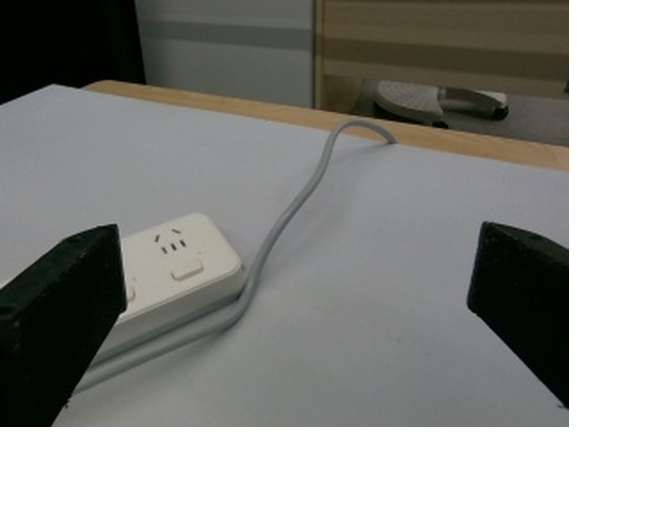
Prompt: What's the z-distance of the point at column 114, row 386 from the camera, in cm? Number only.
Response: 19.9

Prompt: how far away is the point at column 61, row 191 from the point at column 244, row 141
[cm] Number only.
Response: 18.9

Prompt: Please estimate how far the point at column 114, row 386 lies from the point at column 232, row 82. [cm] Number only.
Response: 149.6

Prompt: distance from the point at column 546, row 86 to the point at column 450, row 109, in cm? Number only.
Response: 62.5

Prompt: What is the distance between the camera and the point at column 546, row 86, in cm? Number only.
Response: 118.9

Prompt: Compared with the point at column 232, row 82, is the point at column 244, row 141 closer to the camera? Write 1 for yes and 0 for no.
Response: 1

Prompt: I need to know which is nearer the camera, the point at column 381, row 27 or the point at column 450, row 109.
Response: point at column 381, row 27

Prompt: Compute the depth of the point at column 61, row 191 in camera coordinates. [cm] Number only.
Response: 35.4

